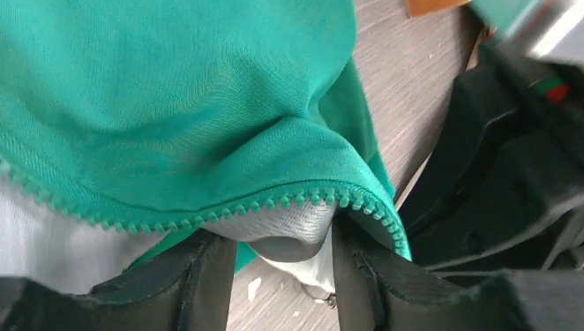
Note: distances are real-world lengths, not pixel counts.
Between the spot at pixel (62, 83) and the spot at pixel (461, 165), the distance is 5 in.
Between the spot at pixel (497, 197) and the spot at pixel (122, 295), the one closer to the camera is the spot at pixel (122, 295).
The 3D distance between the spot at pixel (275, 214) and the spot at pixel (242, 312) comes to 4 in.
